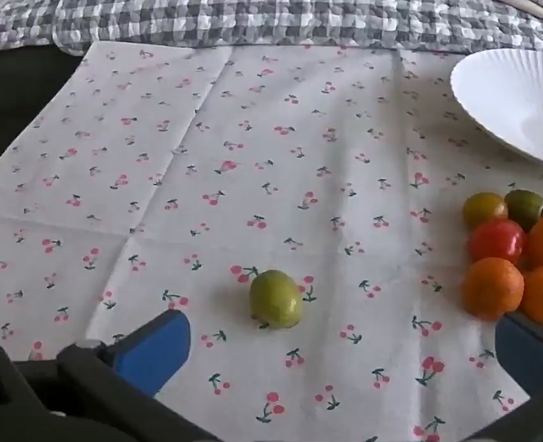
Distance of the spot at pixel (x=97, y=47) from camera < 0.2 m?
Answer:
No.
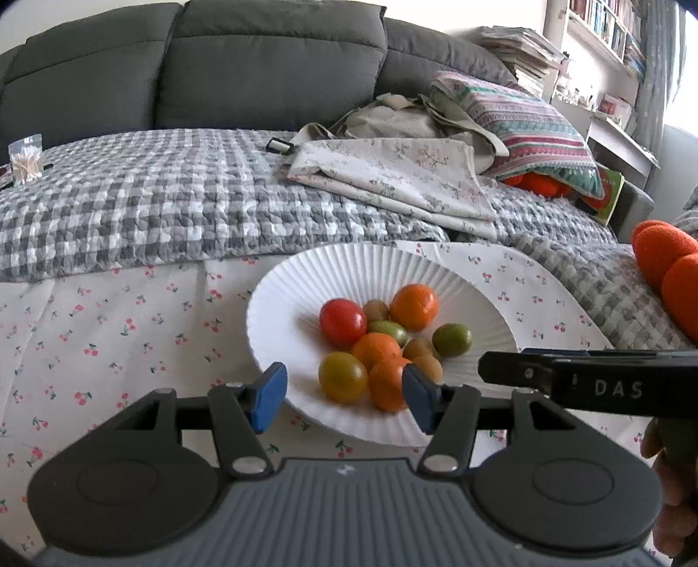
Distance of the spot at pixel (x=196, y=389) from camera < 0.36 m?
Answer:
Yes.
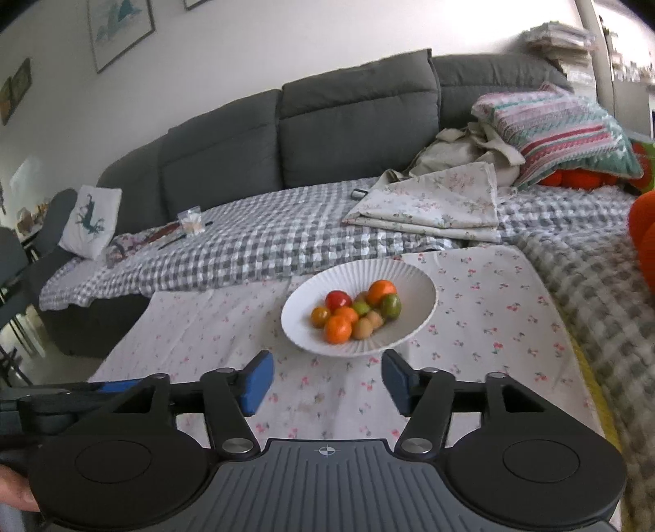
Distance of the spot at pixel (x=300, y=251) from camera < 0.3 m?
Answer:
No.
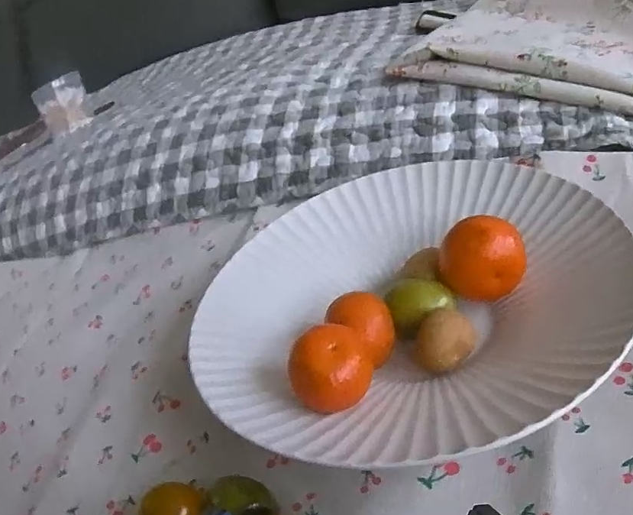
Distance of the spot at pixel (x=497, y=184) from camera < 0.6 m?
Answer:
Yes.
